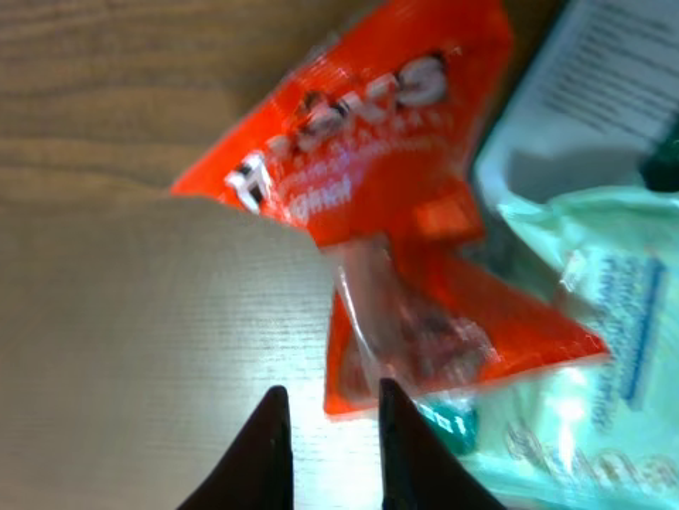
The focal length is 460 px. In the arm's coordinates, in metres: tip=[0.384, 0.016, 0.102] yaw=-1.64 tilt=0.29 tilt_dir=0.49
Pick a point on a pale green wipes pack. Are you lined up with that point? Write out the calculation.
Pale green wipes pack: pixel (592, 427)
Where the gripper would land: (359, 303)
Gap right in the image ≈ 0.085 m
Gap up in the image ≈ -0.038 m
Image right, in the arm's axes = (cos(yaw), sin(yaw)) = (cos(-1.64), sin(-1.64)) = (-0.069, -0.998)
Image up, in the arm's axes = (-sin(yaw), cos(yaw)) = (0.998, -0.069)
Move = gap right × image right + gap up × image up = 0.085 × (-0.069, -0.998) + (-0.038) × (0.998, -0.069) = (-0.044, -0.082) m
Goal = tip + move = (0.384, 0.016) + (-0.044, -0.082) = (0.340, -0.066) m
Distance to move = √((-0.044)² + (-0.082)²) = 0.093 m
Lined up (within 0.02 m)? 0.093 ≥ 0.02, so no
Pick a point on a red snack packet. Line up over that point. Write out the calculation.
Red snack packet: pixel (341, 162)
Where the gripper would land: (359, 303)
Gap right in the image ≈ -0.007 m
Gap up in the image ≈ 0.054 m
Image right, in the arm's axes = (cos(yaw), sin(yaw)) = (cos(-1.64), sin(-1.64)) = (-0.069, -0.998)
Image up, in the arm's axes = (-sin(yaw), cos(yaw)) = (0.998, -0.069)
Move = gap right × image right + gap up × image up = -0.007 × (-0.069, -0.998) + 0.054 × (0.998, -0.069) = (0.054, 0.003) m
Goal = tip + move = (0.384, 0.016) + (0.054, 0.003) = (0.438, 0.019) m
Distance to move = √(0.054² + 0.003²) = 0.054 m
Lined up before the move (within 0.02 m)? 0.054 ≥ 0.02, so no
